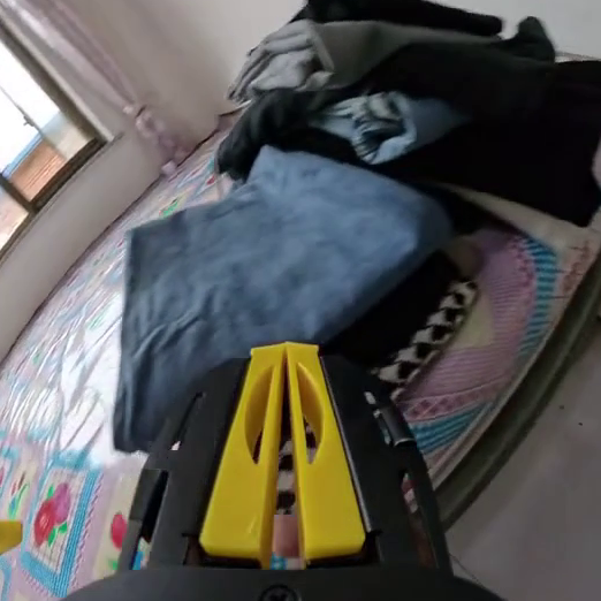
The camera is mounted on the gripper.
Q1. Which one is more in the foreground, the spot at (x=175, y=132) or the spot at (x=241, y=507)?
A) the spot at (x=175, y=132)
B) the spot at (x=241, y=507)
A1. B)

Q2. Checking: how far is the spot at (x=8, y=274) from the spot at (x=356, y=465)?
A) 4 ft
B) 3 ft
C) 7 ft
D) 12 ft
A2. C)

Q3. Where along the depth axis is the spot at (x=172, y=164), counting from the camera?
A) 5 ft
B) 8 ft
C) 11 ft
A3. A)

Q4. How far does the camera sit from the spot at (x=60, y=173)?
A) 5 ft
B) 2 ft
A4. A)

